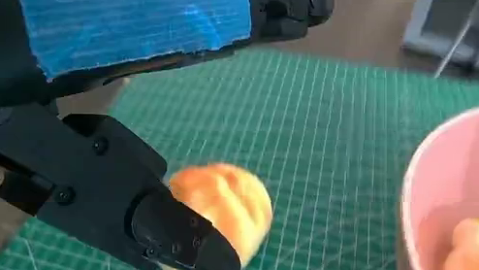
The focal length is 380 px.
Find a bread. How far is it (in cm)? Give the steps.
Pixel: (225, 193)
Edge pixels: (196, 166), (263, 238)
Size in pixels = sqrt((263 - 196)^2 + (238 - 166)^2) = 98 px
Real size: about 6.5 cm
Depth = focal length * real size / size in pixels = 380 * 6.5 / 98 = 25.2 cm
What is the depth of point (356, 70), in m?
0.401
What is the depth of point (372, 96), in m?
0.372
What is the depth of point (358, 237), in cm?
26.4
